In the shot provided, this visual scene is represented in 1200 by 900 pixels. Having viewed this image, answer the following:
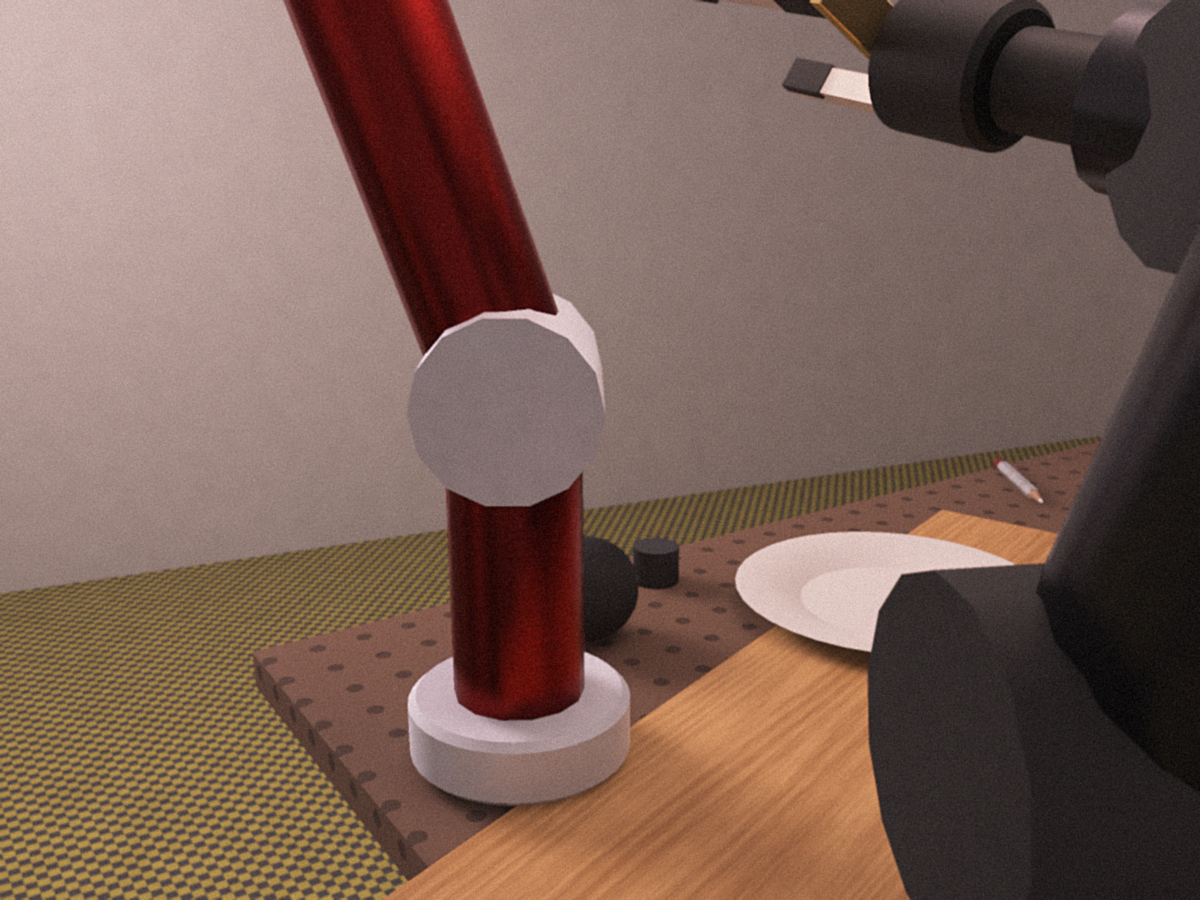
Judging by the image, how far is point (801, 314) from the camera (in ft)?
12.076

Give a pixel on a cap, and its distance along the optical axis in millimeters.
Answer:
(656, 563), 834 millimeters

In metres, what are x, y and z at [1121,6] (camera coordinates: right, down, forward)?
(1.692, -1.439, 3.851)

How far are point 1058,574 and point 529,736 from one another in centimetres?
36.5

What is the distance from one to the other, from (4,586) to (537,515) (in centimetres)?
283.5

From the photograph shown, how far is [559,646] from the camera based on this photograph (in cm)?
58.6

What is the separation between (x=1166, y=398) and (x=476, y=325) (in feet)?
1.136

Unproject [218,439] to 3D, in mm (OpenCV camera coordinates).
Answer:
(-991, -27, 3083)

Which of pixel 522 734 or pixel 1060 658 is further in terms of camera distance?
pixel 522 734

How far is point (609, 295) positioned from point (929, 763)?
3.167 m

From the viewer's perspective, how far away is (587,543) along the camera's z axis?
0.743m

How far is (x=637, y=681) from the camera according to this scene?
2.323 ft

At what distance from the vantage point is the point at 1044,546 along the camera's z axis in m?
0.911

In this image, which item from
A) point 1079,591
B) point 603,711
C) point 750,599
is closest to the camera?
point 1079,591

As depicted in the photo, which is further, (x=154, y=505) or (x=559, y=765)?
(x=154, y=505)

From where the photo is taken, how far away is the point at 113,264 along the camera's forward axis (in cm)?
287.5

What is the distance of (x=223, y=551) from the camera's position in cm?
316.5

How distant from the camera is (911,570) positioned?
0.855m
